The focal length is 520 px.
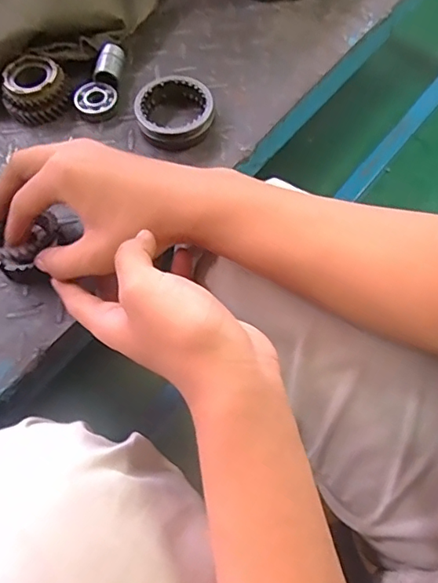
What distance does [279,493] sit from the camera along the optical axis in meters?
0.27

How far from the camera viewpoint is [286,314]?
1.171ft

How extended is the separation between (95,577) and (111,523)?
2.7 cm

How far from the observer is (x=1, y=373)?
38.0cm

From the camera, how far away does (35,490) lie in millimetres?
289

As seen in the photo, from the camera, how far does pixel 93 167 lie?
338mm

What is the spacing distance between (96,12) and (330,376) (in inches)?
15.81

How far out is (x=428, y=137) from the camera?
130.1 centimetres

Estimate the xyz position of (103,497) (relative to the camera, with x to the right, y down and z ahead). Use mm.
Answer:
(-65, 116, 296)

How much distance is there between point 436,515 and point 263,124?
1.179 feet

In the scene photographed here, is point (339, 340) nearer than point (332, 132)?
Yes

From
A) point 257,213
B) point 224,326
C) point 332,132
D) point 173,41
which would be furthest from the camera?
point 332,132

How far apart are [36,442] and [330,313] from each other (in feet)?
0.66

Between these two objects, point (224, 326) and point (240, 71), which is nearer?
point (224, 326)

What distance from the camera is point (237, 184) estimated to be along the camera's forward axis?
0.34m

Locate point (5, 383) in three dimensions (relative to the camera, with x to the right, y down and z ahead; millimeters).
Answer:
(-153, 66, 377)

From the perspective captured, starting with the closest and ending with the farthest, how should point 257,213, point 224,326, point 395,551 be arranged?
point 224,326 < point 257,213 < point 395,551

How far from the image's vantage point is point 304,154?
130.4 centimetres

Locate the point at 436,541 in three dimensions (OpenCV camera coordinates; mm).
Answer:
(165, 190, 389)

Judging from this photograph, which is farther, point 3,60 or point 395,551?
point 3,60

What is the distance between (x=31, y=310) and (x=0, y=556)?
0.607 ft

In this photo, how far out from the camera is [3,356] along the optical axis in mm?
386

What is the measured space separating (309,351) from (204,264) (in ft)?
0.32
